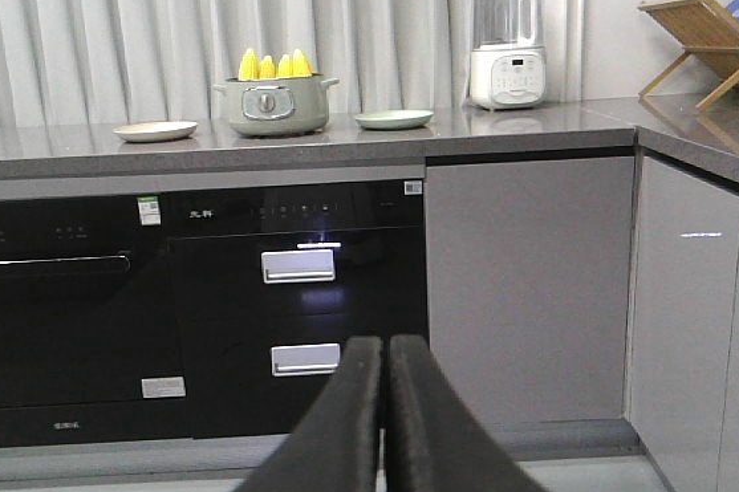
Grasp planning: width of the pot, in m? 0.12
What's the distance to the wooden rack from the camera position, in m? 1.65
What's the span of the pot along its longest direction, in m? 0.24
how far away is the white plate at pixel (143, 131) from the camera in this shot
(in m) 1.59
